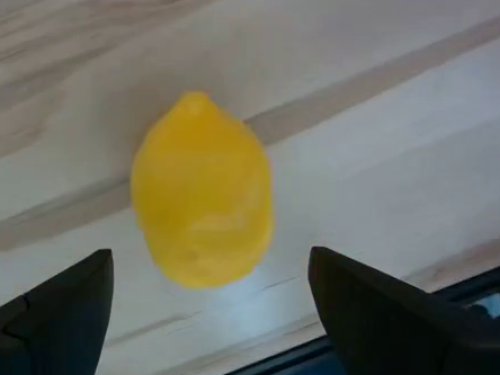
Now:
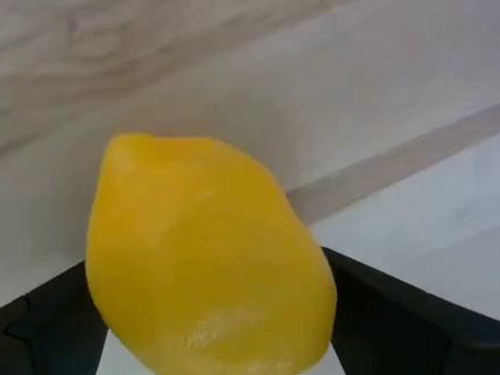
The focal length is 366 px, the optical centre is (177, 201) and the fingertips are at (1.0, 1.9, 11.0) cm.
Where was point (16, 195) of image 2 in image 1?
[91, 95]
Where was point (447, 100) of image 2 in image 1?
[405, 36]
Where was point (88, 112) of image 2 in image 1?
[147, 32]
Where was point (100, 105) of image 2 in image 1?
[156, 28]
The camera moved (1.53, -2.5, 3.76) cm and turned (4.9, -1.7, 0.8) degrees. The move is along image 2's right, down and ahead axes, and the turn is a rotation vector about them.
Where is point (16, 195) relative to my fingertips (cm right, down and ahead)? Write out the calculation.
Same point in image 1: (91, 95)
Lens distortion: small
With the camera's turn undone = (91, 95) rotated by (-4.9, 1.7, -0.8) degrees = (103, 130)
Parallax in x = 103 − 16 = 87 px
Pixels from centre = 103 − 177 = -74 px
Depth = (focal length × move right − pixels from centre × move ahead) / parallax = (366 × 1.53 − (-74) × 3.76) / 87 = (559.98 − (-278.24)) / 87 = 838.22 / 87 = 9.6 cm
Right of the camera = (x − centre x) × depth / focal length = (16 − 177) × 9.6 / 366 = -4.2 cm
Down from the camera = (y − centre y) × depth / focal length = (195 − 201) × 9.6 / 366 = -0.2 cm
From the fingertips = (right, down, depth) − fingertips = (-4.2, -0.2, 9.6) − (1.0, 1.9, 11.0) = (-5.2, -2.1, -1.4) cm
Between the fingers? no
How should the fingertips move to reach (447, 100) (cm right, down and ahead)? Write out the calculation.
Same point in image 1: (405, 36)
Lens distortion: small, but the point shifts too little to triangulate reliably
Depth by eye ≈ 10.4 cm
Right of the camera = (x − centre x) × depth / focal length = (447 − 177) × 10.4 / 366 = 7.7 cm
Down from the camera = (y − centre y) × depth / focal length = (100 − 201) × 10.4 / 366 = -2.9 cm
From the fingertips = (right, down, depth) − fingertips = (7.7, -2.9, 10.4) − (1.0, 1.9, 11.0) = (6.7, -4.8, -0.6) cm
Between the fingers? no
